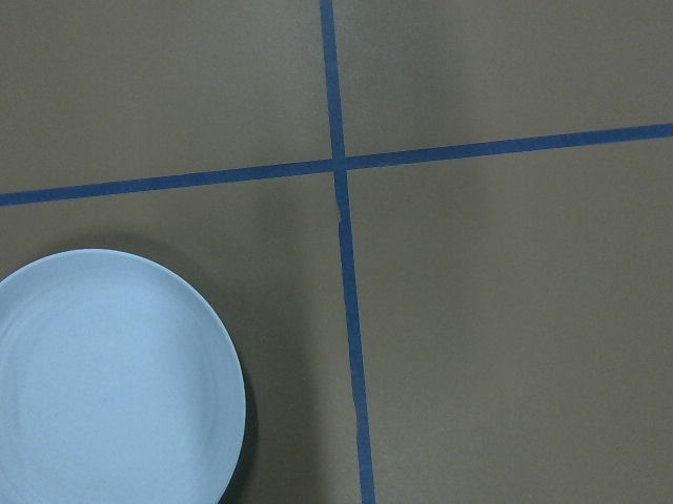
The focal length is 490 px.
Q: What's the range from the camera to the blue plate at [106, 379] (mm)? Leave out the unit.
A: 379
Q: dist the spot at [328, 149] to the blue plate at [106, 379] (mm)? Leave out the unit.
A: 249
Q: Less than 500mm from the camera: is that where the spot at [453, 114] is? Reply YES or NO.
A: YES
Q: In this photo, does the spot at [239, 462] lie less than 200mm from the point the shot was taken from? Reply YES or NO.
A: NO
